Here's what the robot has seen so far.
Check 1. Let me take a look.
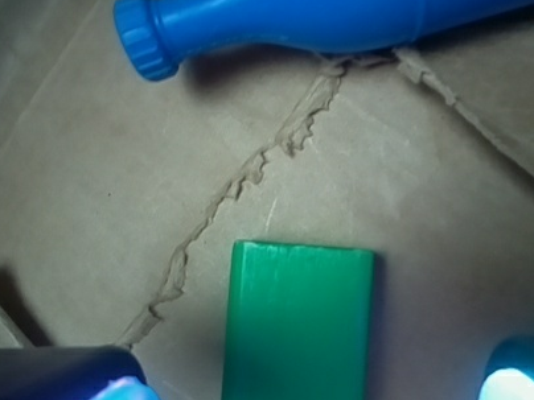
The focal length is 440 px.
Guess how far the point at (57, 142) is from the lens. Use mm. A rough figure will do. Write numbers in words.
one hundred twenty millimetres
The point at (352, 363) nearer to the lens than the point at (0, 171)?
yes
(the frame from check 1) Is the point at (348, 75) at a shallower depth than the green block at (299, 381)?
no
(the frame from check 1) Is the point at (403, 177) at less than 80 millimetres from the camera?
no
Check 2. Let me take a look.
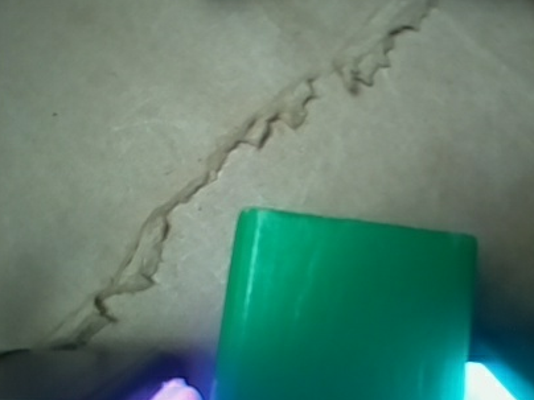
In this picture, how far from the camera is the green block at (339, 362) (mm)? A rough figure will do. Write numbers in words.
fifty millimetres
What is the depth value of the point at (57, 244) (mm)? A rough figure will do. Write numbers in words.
seventy-two millimetres
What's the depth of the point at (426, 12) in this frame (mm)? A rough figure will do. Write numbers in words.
sixty-seven millimetres
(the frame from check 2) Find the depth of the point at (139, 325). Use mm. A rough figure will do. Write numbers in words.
sixty-eight millimetres
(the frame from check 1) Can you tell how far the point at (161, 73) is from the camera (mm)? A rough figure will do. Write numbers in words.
ninety-two millimetres
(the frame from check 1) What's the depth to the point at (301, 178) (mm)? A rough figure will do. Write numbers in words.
one hundred seven millimetres
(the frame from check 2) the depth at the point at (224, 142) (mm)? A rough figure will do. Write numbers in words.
seventy millimetres
